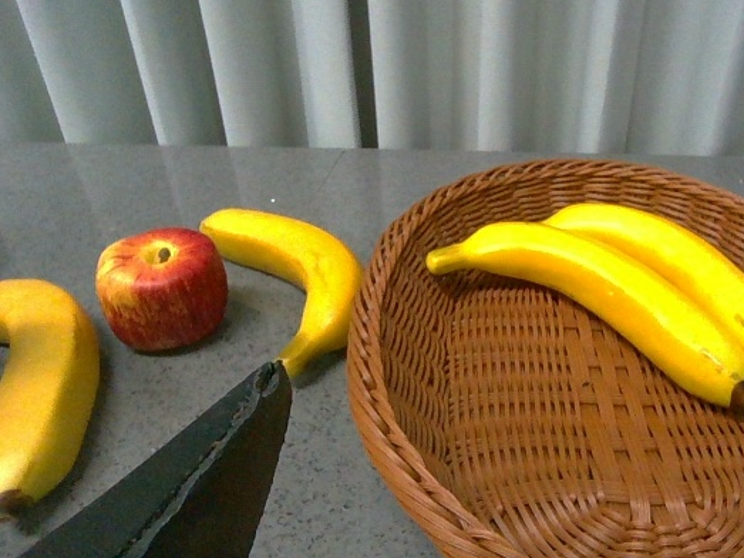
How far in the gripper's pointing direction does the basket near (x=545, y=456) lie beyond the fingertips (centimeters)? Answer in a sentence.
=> The gripper's remaining advance to be level with the basket near (x=545, y=456) is 10.4 centimeters.
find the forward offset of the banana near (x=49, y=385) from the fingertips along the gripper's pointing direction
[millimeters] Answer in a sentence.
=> Projected onto the approach axis, the distance from the fingertips to the banana near (x=49, y=385) comes to 125 millimeters.
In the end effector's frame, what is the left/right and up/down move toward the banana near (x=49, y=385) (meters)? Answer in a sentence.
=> Aligning the claw with the banana near (x=49, y=385) in the gripper's own frame takes 0.206 meters left and 0.125 meters down.
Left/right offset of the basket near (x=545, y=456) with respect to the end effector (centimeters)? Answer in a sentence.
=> For the fingers to line up with the basket near (x=545, y=456), the hand should shift 3.3 centimeters right.
